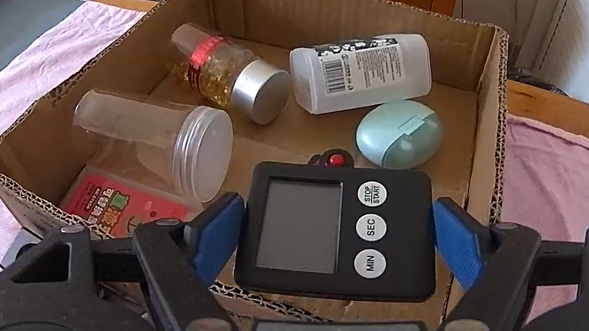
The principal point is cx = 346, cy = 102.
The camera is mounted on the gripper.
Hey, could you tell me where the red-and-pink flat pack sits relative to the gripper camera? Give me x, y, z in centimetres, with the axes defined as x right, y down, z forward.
[-12.2, 6.1, 22.4]
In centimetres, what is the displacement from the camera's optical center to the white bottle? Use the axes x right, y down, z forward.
[1.3, -1.6, 27.0]
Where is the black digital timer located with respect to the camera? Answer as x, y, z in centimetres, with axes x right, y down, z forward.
[0.0, 3.8, 12.4]
